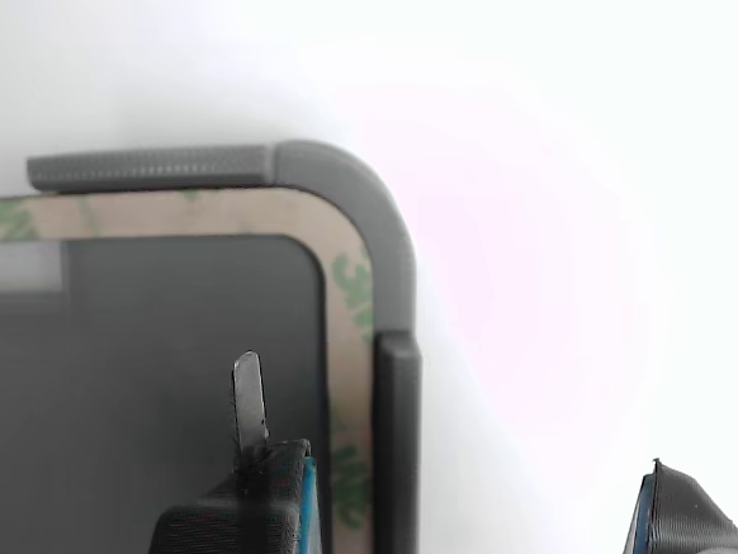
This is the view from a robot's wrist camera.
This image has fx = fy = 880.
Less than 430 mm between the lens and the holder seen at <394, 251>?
Yep.
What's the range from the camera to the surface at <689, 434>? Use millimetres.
265 mm.
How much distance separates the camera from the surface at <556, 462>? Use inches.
10.5 in.
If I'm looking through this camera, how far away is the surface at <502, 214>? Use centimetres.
25.0 cm.
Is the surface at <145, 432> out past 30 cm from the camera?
Nope.
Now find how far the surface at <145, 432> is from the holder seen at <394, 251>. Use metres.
0.080 m.
